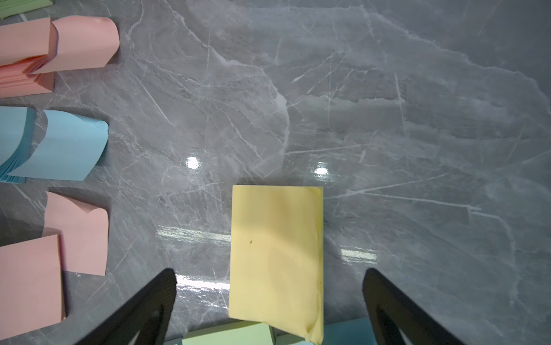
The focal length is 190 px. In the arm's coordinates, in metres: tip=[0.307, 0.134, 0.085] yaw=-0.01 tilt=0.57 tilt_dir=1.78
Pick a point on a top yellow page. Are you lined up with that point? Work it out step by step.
Top yellow page: pixel (276, 261)
Going straight down, the gripper lands at: (280, 246)
Offset right in the image ≈ -0.004 m
Offset up in the image ≈ -0.012 m
Image right, in the arm's axes = (cos(yaw), sin(yaw)) = (cos(-0.01), sin(-0.01)) = (1.000, -0.010)
Image up, in the arm's axes = (-sin(yaw), cos(yaw)) = (0.010, 1.000)
Move = offset right × image right + offset up × image up = -0.004 × (1.000, -0.010) + (-0.012) × (0.010, 1.000) = (-0.004, -0.012) m
Goal = tip + move = (0.307, 0.134) + (-0.004, -0.012) = (0.303, 0.122) m
Length of the move = √((-0.004)² + (-0.012)²) = 0.013 m
Lined up (within 0.02 m)? 0.013 < 0.02, so yes
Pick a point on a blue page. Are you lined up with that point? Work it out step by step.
Blue page: pixel (66, 156)
Going straight down, the gripper lands at: (280, 246)
Offset right in the image ≈ -0.218 m
Offset up in the image ≈ 0.069 m
Image right, in the arm's axes = (cos(yaw), sin(yaw)) = (cos(-0.01), sin(-0.01)) = (1.000, -0.010)
Image up, in the arm's axes = (-sin(yaw), cos(yaw)) = (0.010, 1.000)
Move = offset right × image right + offset up × image up = -0.218 × (1.000, -0.010) + 0.069 × (0.010, 1.000) = (-0.217, 0.071) m
Goal = tip + move = (0.307, 0.134) + (-0.217, 0.071) = (0.090, 0.205) m
Length of the move = √((-0.217)² + 0.071²) = 0.228 m
Lined up (within 0.02 m)? 0.228 ≥ 0.02, so no
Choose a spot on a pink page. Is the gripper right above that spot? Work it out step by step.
Pink page: pixel (73, 219)
Going straight down, the gripper lands at: (280, 246)
Offset right in the image ≈ -0.214 m
Offset up in the image ≈ 0.009 m
Image right, in the arm's axes = (cos(yaw), sin(yaw)) = (cos(-0.01), sin(-0.01)) = (1.000, -0.010)
Image up, in the arm's axes = (-sin(yaw), cos(yaw)) = (0.010, 1.000)
Move = offset right × image right + offset up × image up = -0.214 × (1.000, -0.010) + 0.009 × (0.010, 1.000) = (-0.214, 0.011) m
Goal = tip + move = (0.307, 0.134) + (-0.214, 0.011) = (0.093, 0.145) m
Length of the move = √((-0.214)² + 0.011²) = 0.214 m
Lined up (within 0.02 m)? 0.214 ≥ 0.02, so no
